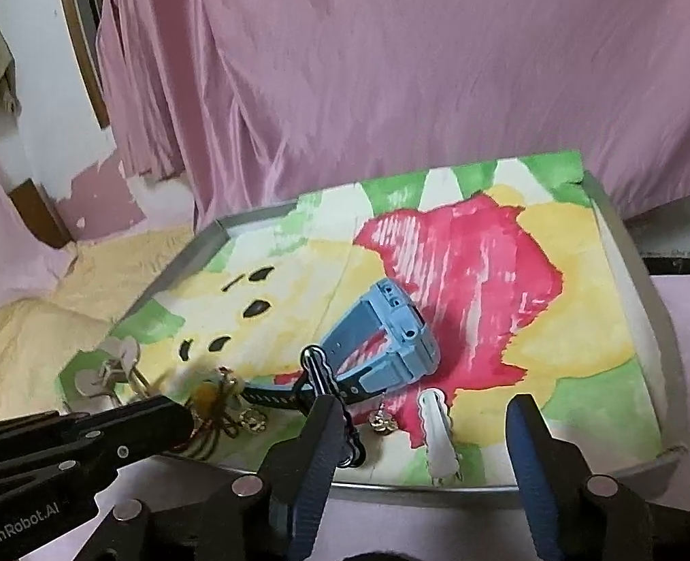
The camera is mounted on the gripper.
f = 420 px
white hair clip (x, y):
(437, 433)
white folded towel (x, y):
White folded towel not found.
